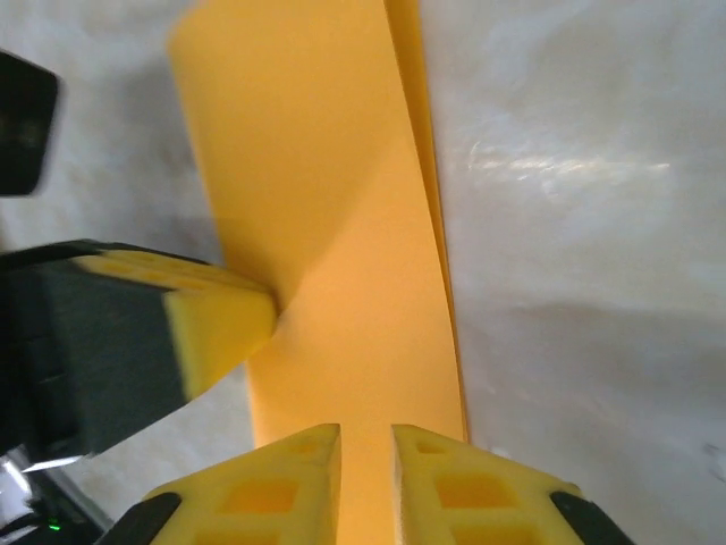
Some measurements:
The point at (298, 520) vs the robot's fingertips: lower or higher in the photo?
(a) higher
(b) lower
b

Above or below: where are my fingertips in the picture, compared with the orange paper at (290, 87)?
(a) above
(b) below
b

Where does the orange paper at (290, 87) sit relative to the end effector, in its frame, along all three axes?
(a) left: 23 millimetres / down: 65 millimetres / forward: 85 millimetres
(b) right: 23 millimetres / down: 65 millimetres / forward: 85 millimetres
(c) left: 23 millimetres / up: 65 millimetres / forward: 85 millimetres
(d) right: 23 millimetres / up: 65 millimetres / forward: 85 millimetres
c

